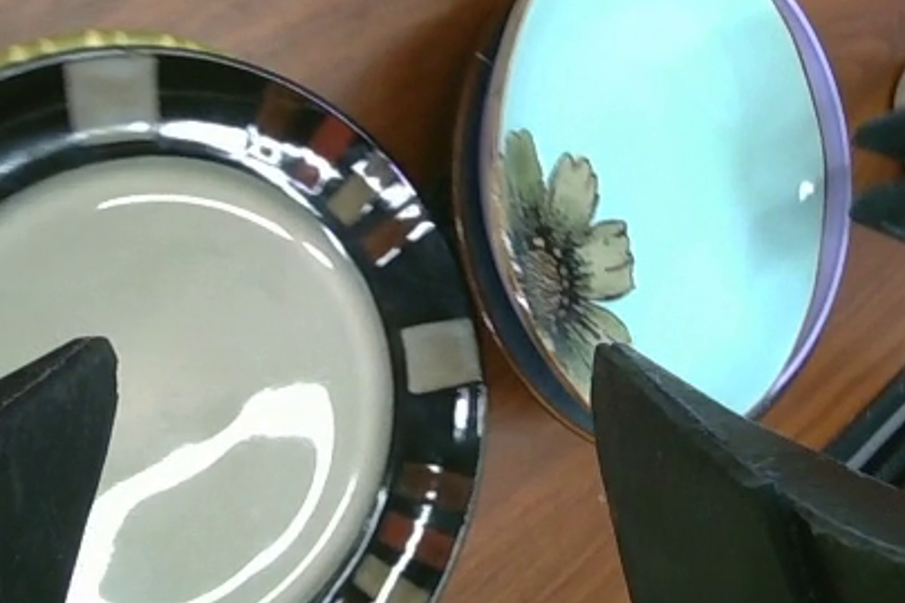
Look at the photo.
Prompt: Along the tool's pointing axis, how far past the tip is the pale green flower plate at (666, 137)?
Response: 171 millimeters

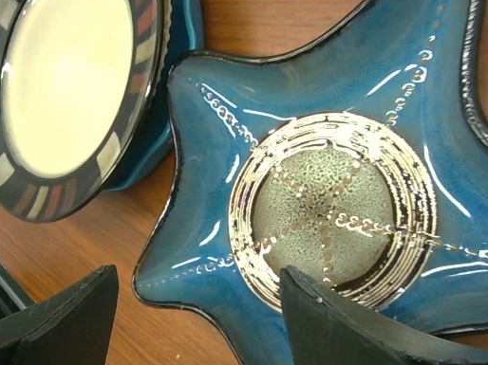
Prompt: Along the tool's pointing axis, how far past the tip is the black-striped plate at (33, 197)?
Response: 113 millimeters

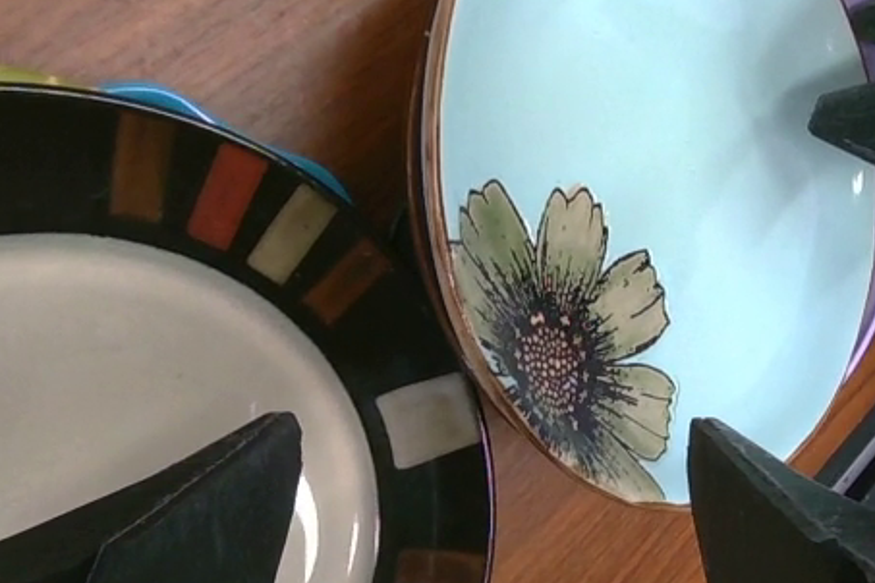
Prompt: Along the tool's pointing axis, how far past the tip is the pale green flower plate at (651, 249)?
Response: 88 millimeters

